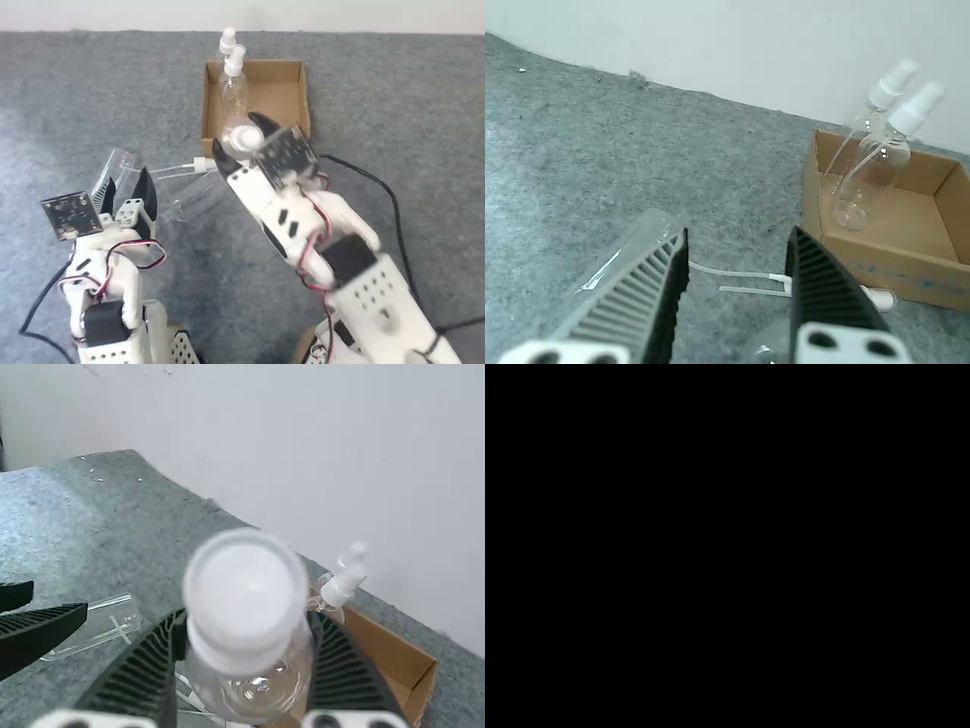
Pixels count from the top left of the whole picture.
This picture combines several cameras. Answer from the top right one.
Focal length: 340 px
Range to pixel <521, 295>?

0.240 meters

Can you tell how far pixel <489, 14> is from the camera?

0.477 meters

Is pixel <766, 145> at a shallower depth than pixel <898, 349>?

no

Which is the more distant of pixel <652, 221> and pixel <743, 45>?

pixel <743, 45>

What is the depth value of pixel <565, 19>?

0.460 meters

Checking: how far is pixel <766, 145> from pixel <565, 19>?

0.319 meters

